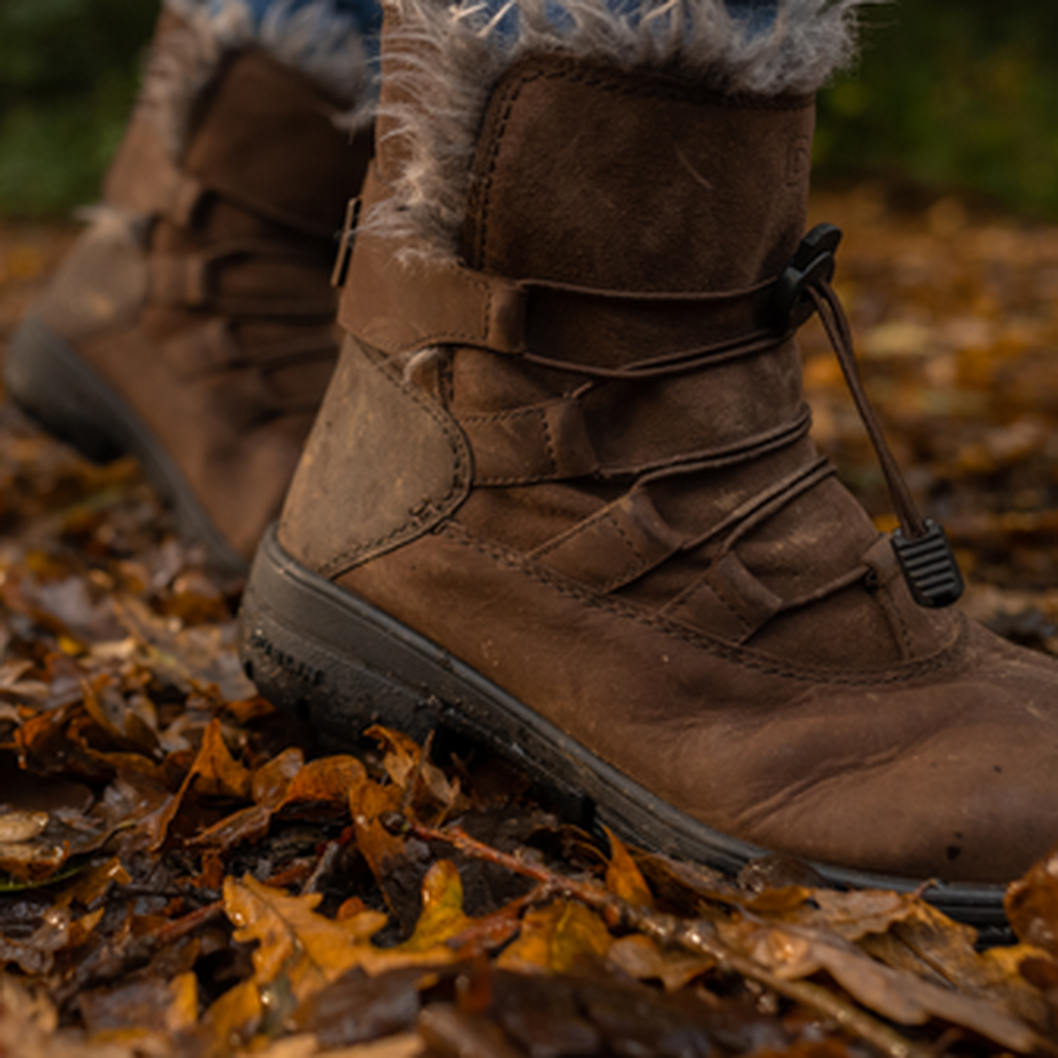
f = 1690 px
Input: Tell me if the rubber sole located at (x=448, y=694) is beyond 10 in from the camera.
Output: Yep.
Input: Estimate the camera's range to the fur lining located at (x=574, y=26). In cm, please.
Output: 40.0 cm.
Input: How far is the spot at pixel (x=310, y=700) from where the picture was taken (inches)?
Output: 17.7 in.
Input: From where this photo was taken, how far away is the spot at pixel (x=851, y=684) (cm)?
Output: 41.7 cm.
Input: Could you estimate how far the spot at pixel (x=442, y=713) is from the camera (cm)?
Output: 43.8 cm.
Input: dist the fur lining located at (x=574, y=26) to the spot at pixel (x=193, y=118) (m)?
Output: 0.233 m.
